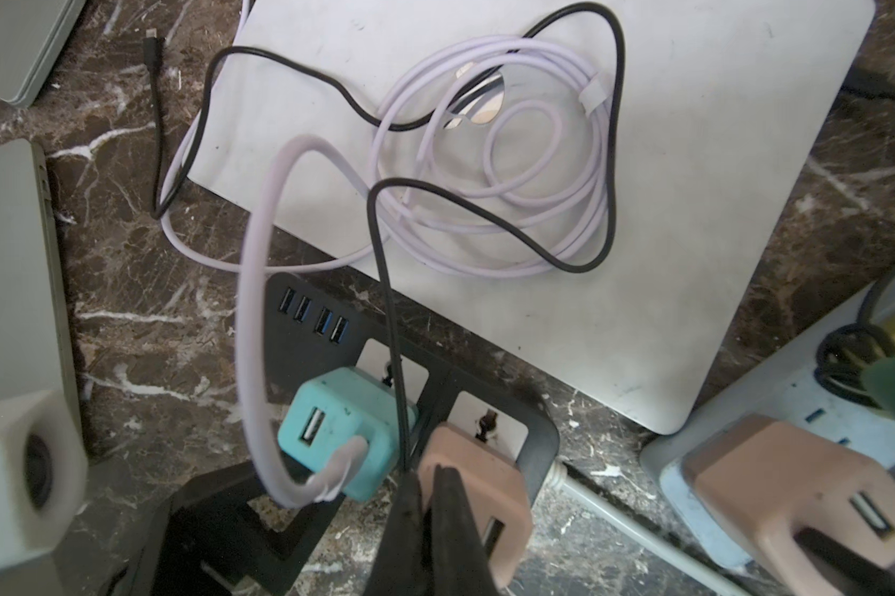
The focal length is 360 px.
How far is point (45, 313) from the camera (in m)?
0.229
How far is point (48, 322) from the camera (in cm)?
22.8
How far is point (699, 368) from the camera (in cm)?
16.4
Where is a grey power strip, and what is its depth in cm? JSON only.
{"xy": [778, 390], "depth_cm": 14.6}
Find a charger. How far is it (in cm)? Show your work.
Pixel: (343, 405)
Endpoints: (297, 392), (396, 461)
Size in pixels = √((396 − 297)² + (461 − 392)²) = 121 px
Actual size ≈ 4.2 cm
Distance from the camera = focal length × actual size / size in pixels = 360 × 4.2 / 121 = 12.5 cm
